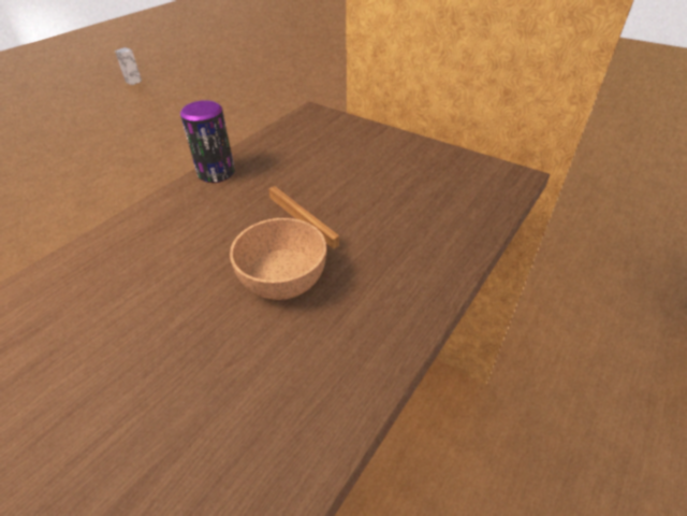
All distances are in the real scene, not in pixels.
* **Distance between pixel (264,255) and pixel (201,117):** 0.246 metres
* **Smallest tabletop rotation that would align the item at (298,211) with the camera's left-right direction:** 50 deg
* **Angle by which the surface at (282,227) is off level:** 85 deg
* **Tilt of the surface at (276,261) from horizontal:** 0 deg
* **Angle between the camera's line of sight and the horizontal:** 43 deg
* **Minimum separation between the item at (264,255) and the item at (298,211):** 0.026 metres
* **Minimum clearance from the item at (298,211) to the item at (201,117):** 0.095 metres
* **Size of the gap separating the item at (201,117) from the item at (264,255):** 0.195 metres
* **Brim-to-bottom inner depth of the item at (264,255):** 0.045 metres
